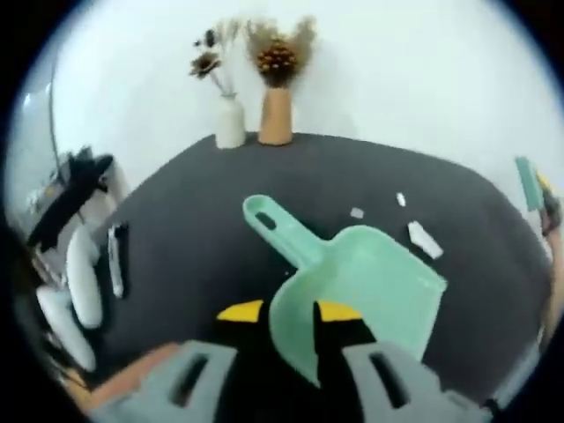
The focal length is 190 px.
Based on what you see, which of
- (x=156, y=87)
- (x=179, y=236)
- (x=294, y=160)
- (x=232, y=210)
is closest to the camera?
(x=179, y=236)

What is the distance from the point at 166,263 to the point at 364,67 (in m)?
0.64

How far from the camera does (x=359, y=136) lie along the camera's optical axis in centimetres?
53.3

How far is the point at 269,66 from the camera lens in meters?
0.30

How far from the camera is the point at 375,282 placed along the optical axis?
133 millimetres

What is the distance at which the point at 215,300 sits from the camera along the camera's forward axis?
127 mm

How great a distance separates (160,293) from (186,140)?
2.091 ft

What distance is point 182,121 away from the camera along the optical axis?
1.745 feet

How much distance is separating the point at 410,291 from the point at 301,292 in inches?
3.66

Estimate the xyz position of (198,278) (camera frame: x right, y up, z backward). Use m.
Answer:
(-0.081, -0.058, -0.142)

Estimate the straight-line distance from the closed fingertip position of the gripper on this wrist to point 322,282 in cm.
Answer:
2.9

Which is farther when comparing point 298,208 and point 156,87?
point 156,87

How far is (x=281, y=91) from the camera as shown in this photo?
0.35 m

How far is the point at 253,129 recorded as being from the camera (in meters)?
0.55

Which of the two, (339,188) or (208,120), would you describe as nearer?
(339,188)

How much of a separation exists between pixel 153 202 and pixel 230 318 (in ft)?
0.81

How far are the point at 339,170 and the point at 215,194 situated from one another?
0.22m

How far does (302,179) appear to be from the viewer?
0.29 m

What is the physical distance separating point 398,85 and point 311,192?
0.50 metres

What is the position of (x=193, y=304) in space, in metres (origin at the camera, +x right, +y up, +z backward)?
(-0.079, -0.073, -0.122)

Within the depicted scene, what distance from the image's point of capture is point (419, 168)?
0.38m

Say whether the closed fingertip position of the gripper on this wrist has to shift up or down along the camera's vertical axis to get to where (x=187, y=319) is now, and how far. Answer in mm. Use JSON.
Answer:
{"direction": "down", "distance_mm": 32}

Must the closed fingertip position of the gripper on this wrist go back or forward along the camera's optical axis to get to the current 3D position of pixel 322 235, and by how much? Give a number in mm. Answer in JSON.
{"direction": "forward", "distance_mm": 67}

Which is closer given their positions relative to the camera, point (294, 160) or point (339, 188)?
point (339, 188)

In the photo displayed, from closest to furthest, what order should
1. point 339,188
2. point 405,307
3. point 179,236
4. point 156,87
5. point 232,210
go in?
point 405,307 < point 179,236 < point 232,210 < point 339,188 < point 156,87

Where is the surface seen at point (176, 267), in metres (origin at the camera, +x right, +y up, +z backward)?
(-0.109, -0.052, -0.148)

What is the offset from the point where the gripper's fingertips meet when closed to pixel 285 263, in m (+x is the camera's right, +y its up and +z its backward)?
(-0.002, 0.006, -0.038)
